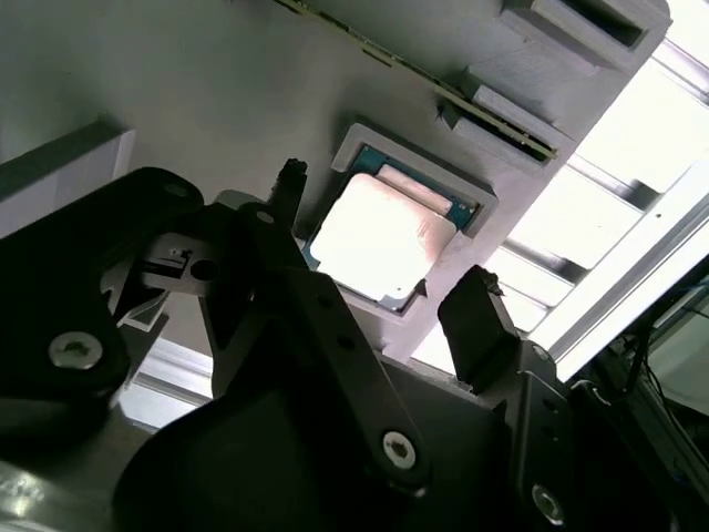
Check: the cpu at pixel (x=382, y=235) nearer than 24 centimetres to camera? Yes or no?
yes
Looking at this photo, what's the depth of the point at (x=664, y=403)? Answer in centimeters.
100.3
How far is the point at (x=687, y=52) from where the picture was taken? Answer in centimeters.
14.3
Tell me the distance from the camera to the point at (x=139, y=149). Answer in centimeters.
16.0
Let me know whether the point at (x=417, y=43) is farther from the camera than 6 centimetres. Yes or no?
yes
